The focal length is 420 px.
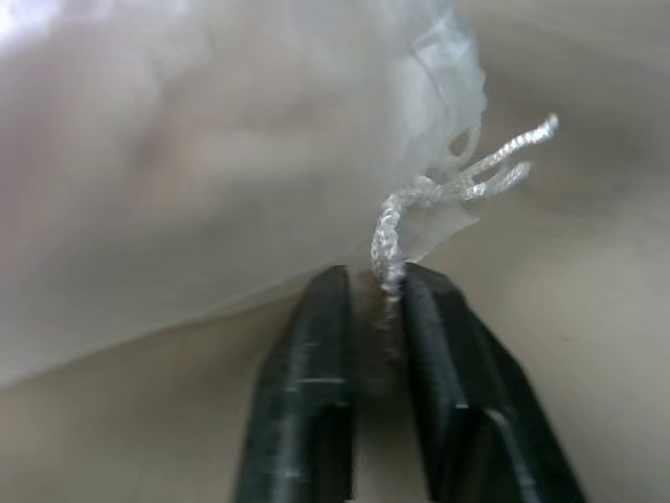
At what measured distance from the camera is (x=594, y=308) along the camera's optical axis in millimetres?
101

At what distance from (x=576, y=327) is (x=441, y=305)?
0.045 metres

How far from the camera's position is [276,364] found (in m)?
0.067

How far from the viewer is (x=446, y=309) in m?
0.074

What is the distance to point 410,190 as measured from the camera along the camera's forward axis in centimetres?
11.3

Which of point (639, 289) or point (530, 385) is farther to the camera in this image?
point (639, 289)

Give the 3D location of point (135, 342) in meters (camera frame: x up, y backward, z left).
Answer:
(-0.020, -0.091, 0.044)

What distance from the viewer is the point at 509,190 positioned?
0.383 ft

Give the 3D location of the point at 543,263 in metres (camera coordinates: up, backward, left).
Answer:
(-0.003, -0.106, -0.054)

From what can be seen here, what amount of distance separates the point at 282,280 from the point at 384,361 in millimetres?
31

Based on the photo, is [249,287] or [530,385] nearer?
[530,385]

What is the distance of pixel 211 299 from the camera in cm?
9.6

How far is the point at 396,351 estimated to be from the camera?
0.088 metres

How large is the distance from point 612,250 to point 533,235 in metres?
0.023

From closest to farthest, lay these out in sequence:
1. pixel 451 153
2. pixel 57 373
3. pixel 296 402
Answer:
pixel 296 402
pixel 57 373
pixel 451 153

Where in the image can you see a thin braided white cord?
(389, 236)

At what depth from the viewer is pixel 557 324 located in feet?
0.318

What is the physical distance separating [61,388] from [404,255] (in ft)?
0.271
